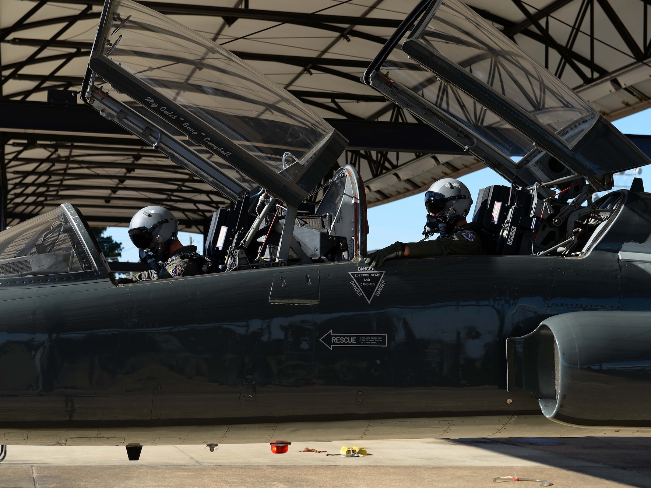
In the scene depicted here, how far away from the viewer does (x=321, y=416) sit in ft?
12.0

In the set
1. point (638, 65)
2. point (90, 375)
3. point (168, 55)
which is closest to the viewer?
point (90, 375)

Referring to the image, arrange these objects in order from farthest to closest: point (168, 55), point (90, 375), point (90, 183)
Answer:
point (90, 183) → point (168, 55) → point (90, 375)

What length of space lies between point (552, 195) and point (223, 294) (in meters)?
2.59

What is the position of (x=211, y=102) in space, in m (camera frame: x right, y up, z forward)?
(-0.74, 0.91, 4.17)

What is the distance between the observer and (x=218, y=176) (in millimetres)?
5477

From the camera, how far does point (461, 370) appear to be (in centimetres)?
380

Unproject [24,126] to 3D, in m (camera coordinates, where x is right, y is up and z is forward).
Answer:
(-4.03, 1.58, 8.62)

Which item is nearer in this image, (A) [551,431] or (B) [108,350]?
(B) [108,350]

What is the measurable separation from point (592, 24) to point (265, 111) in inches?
284

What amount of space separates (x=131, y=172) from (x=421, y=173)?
37.4 feet

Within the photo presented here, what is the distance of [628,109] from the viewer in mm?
11545

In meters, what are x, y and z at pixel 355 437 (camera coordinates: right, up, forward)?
(0.18, -1.17, 3.92)

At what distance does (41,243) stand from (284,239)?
1.41 meters

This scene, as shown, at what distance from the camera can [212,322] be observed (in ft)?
11.4

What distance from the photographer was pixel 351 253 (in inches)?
166

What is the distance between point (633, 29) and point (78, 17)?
8.94 meters

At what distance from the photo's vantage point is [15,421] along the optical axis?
3.24m

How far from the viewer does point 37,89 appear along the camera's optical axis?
1451cm

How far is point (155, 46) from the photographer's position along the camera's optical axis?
425 centimetres

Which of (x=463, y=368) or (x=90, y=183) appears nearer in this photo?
(x=463, y=368)

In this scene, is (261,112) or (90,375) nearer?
(90,375)

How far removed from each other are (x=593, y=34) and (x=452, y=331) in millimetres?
8031
